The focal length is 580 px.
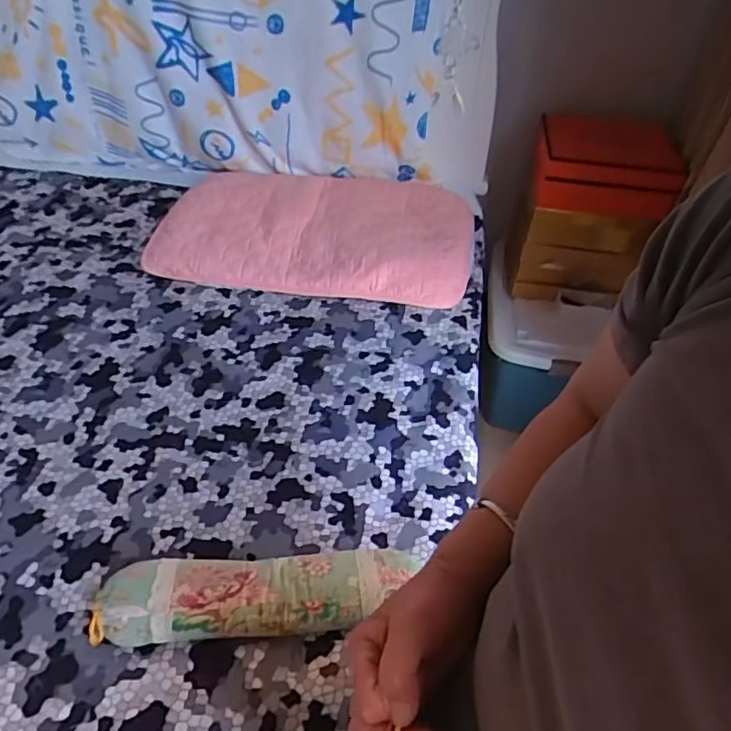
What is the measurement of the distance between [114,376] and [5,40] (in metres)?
1.268

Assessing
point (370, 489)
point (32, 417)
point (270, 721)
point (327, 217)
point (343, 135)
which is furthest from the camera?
point (343, 135)

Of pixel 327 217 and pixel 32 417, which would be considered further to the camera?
pixel 327 217

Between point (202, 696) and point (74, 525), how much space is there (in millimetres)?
306

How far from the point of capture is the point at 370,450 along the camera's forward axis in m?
0.915

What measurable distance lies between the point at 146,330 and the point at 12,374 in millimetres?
237

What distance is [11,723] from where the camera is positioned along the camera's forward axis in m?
0.625

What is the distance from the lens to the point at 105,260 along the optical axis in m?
1.333

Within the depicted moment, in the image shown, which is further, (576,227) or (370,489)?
(576,227)

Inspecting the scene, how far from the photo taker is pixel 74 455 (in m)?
0.898

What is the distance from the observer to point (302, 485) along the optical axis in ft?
2.814

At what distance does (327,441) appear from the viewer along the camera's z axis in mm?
921

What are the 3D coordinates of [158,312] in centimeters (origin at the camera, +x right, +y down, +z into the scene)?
(-41.6, -10.7, 117.0)

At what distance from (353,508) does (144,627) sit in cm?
30.8

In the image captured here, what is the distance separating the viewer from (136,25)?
155.3cm

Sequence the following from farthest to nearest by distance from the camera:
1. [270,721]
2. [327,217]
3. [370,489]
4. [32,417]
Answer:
[327,217], [32,417], [370,489], [270,721]

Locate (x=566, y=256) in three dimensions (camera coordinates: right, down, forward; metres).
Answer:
(0.551, -0.299, 1.590)

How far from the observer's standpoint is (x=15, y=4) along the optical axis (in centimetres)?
162.8

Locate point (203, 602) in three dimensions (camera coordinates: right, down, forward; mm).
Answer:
(-186, 273, 667)

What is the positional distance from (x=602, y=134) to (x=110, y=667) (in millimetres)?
1435

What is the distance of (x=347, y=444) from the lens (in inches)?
36.18

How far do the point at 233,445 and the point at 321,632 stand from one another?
33.0 cm

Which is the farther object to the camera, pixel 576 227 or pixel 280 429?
pixel 576 227
